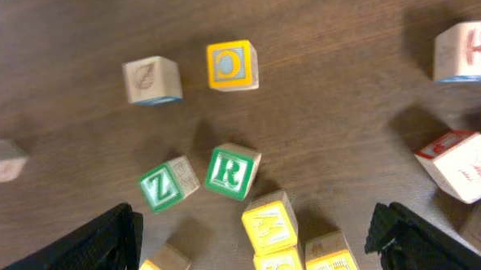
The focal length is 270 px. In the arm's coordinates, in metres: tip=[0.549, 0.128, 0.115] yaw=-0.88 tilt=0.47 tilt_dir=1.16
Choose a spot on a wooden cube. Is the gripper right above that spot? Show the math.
Wooden cube: at (269, 220)
Spot straight below the gripper: (277, 165)
Gap right in the picture ≈ -0.001 m
Gap up in the picture ≈ -0.033 m
Picture right, in the arm's axes = (cos(yaw), sin(yaw)) = (cos(-0.88), sin(-0.88)) = (0.637, -0.771)
Picture up, in the arm's axes = (-sin(yaw), cos(yaw)) = (0.771, 0.637)
Move = gap right × picture right + gap up × picture up = -0.001 × (0.637, -0.771) + (-0.033) × (0.771, 0.637) = (-0.026, -0.020) m
Target = tip + move = (0.549, 0.128) + (-0.026, -0.020) = (0.523, 0.108) m
Distance to move = √((-0.026)² + (-0.020)²) = 0.033 m
Lined up (within 0.02 m)? 0.033 ≥ 0.02, so no
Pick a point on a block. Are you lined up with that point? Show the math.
Block: at (234, 159)
Spot straight below the gripper: (277, 165)
Gap right in the picture ≈ -0.026 m
Gap up in the picture ≈ 0.007 m
Picture right, in the arm's axes = (cos(yaw), sin(yaw)) = (cos(-0.88), sin(-0.88)) = (0.637, -0.771)
Picture up, in the arm's axes = (-sin(yaw), cos(yaw)) = (0.771, 0.637)
Move = gap right × picture right + gap up × picture up = -0.026 × (0.637, -0.771) + 0.007 × (0.771, 0.637) = (-0.011, 0.025) m
Target = tip + move = (0.549, 0.128) + (-0.011, 0.025) = (0.538, 0.153) m
Distance to move = √((-0.011)² + 0.025²) = 0.027 m
Lined up (within 0.02 m)? 0.027 ≥ 0.02, so no
